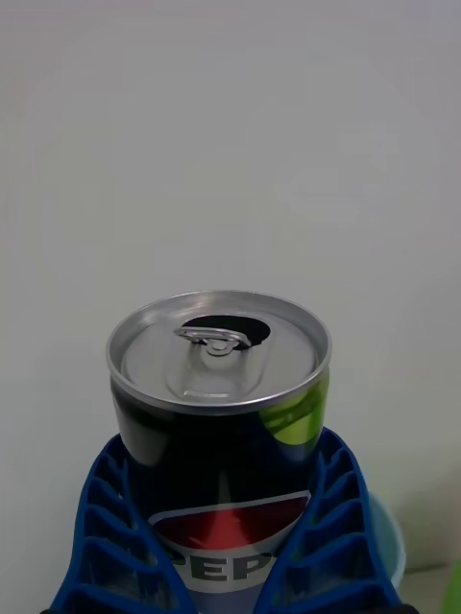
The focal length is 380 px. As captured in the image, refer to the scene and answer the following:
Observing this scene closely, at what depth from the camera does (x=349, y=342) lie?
0.375 metres

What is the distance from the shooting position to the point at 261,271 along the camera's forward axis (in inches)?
13.09

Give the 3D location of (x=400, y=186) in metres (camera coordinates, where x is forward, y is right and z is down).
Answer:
(0.345, 0.157, -0.113)

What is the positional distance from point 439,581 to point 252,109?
0.626m

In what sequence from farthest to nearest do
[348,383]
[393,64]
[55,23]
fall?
1. [348,383]
2. [393,64]
3. [55,23]

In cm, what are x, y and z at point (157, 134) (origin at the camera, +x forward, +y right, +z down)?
(28.6, -5.4, -13.3)

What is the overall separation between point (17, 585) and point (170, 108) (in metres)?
0.446

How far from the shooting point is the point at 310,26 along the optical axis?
0.952 ft

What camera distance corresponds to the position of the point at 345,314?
36.5 centimetres

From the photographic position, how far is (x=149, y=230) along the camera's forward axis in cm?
30.1

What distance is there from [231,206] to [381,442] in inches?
12.31

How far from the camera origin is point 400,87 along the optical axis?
31.9 centimetres

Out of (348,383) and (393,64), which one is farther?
(348,383)

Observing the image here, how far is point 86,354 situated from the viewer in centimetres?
31.4

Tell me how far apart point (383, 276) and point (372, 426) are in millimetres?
169

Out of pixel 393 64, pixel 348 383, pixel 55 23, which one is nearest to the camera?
pixel 55 23

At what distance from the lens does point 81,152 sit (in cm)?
27.6

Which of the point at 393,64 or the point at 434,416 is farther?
the point at 434,416

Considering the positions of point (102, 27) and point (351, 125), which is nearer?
point (102, 27)

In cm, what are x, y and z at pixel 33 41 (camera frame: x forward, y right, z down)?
(25.4, -13.3, -18.2)

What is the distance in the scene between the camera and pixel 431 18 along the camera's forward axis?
0.309 m

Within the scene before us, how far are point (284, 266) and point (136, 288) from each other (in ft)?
0.426

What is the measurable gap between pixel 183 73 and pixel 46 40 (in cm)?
9.5
